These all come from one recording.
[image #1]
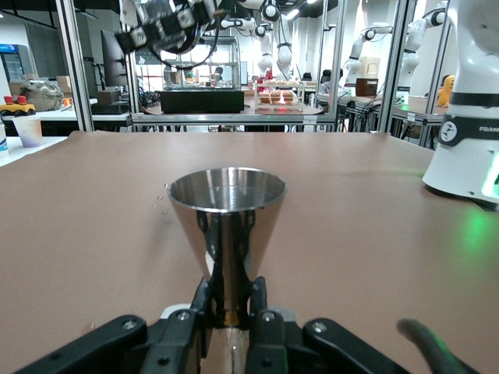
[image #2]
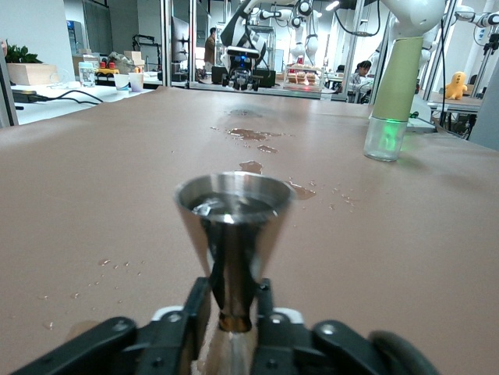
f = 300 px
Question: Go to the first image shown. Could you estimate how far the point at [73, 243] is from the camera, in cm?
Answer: 39.9 centimeters

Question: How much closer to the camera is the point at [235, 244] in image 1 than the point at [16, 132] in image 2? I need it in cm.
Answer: 51.4 centimeters

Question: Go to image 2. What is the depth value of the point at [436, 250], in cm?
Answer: 31.7 centimeters

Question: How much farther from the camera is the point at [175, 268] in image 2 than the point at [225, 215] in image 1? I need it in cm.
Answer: 16.0 centimeters

